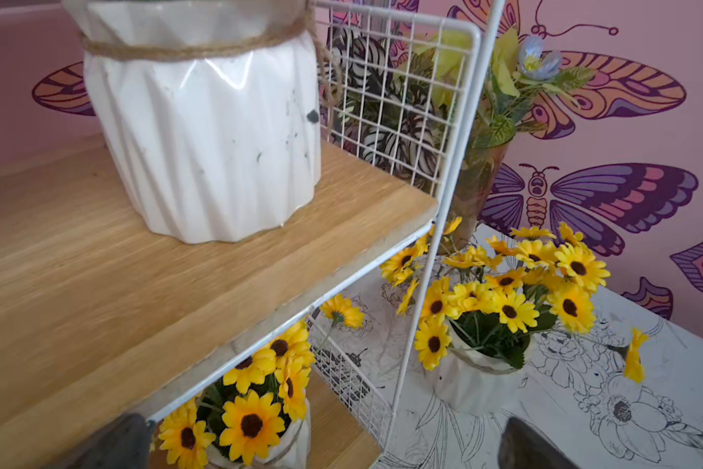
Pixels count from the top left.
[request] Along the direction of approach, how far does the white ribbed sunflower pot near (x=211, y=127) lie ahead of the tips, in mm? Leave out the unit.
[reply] 55
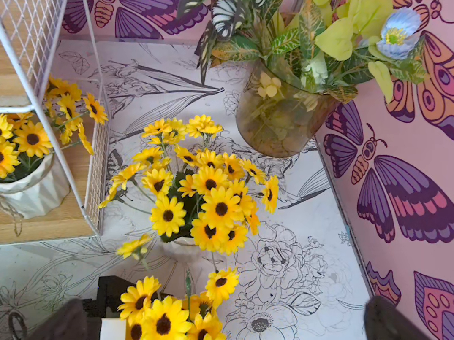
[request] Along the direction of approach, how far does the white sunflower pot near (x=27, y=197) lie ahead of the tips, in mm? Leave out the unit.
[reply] 216
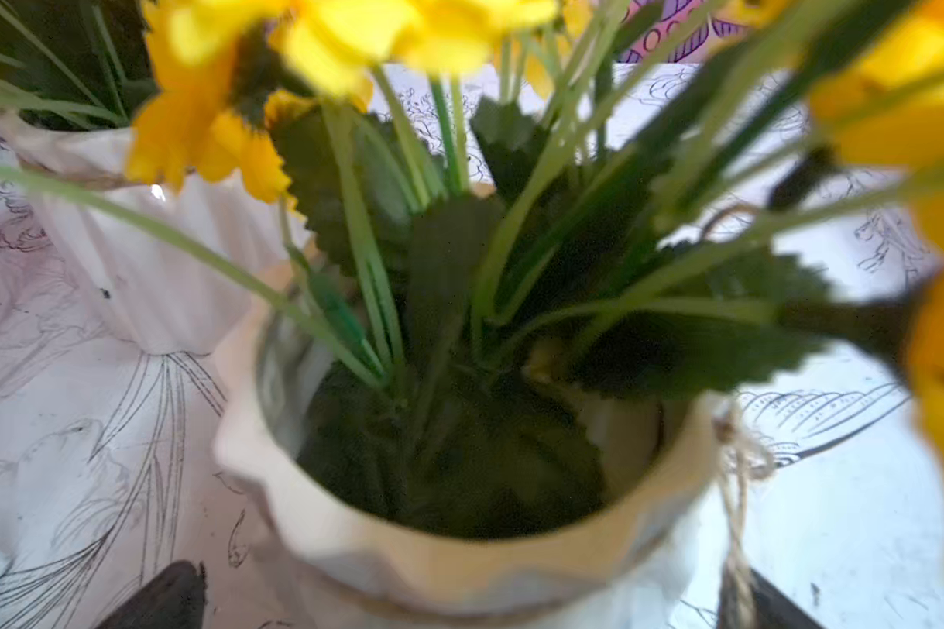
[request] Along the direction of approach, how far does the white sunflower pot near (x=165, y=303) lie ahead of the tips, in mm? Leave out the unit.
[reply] 98
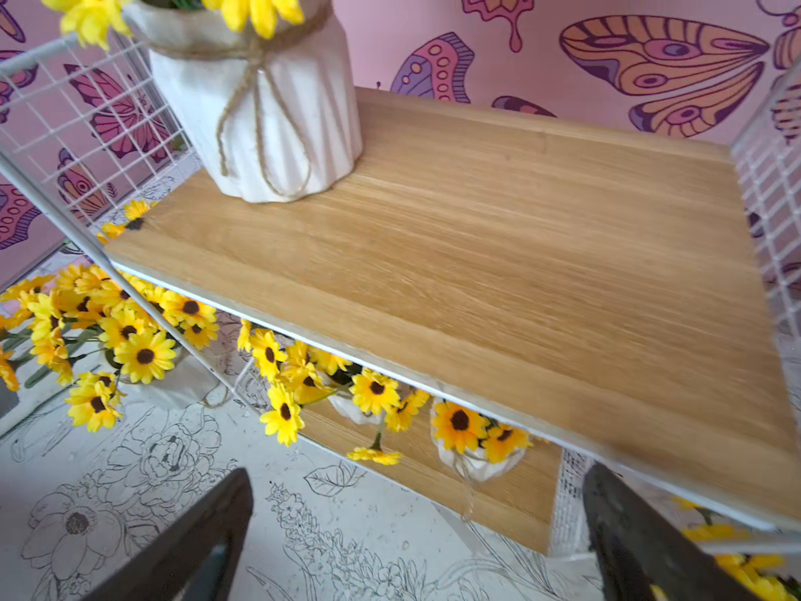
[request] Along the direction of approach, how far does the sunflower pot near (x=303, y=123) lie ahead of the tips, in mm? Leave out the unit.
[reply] 112
